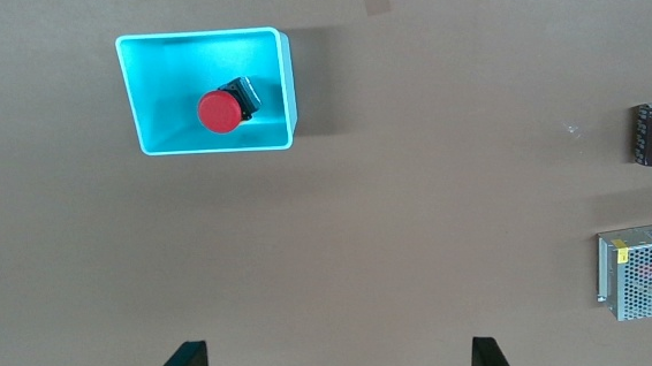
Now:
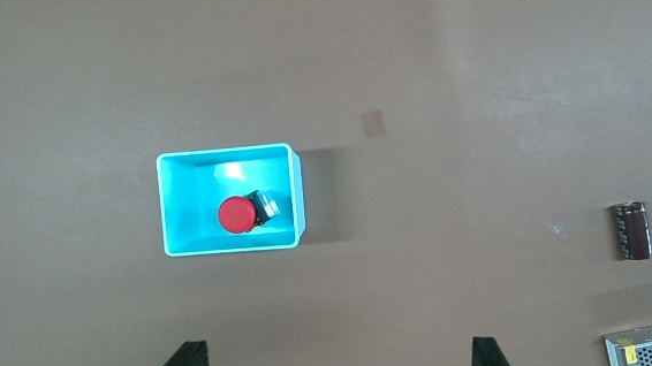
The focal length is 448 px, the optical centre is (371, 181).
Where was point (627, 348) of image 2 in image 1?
[620, 249]
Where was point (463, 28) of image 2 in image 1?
out of view
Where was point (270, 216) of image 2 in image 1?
[257, 108]
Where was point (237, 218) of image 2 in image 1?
[221, 117]
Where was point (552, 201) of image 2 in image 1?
[572, 99]
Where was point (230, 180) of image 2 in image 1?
[208, 62]
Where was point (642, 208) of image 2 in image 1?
out of view
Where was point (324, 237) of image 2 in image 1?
[318, 130]
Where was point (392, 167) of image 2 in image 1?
[396, 53]
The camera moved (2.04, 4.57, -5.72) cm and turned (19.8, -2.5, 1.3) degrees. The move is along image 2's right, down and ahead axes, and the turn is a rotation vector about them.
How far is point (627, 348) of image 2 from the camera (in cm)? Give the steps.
Same point in image 1: (620, 249)
Lens distortion: small
With the camera's turn undone = (620, 249) rotated by (-19.8, 2.5, -1.3) degrees = (683, 421)
Parallax in y = 421 − 348 = 73 px
Pixels from centre = 421 − 181 = 240 px
Depth = (focal length × move down − pixels from centre × move ahead) / parallax = (448 × 4.57 − 240 × (-5.72)) / 73 = (2047.36 − (-1372.8)) / 73 = 3420.16 / 73 = 46.9 cm
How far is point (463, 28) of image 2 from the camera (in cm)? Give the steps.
Same point in image 1: out of view, so can't triangulate
Estimated depth ≈ 51.3 cm
